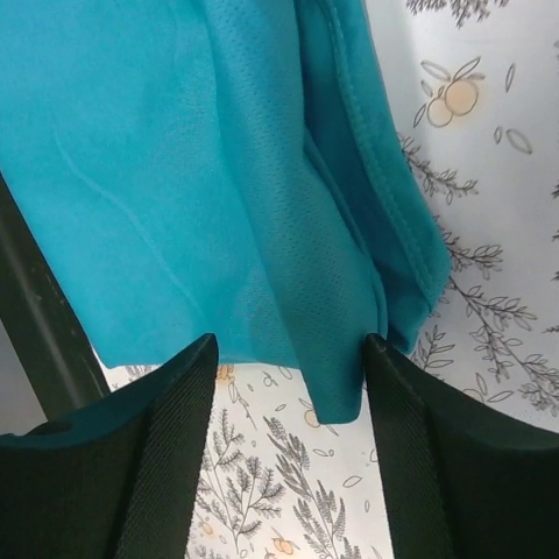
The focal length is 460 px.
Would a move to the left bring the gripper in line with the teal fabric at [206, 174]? Yes.
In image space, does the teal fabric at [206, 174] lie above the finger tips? Yes.
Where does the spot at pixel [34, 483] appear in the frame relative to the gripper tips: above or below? Below.
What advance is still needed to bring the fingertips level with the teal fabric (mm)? About 58 mm.
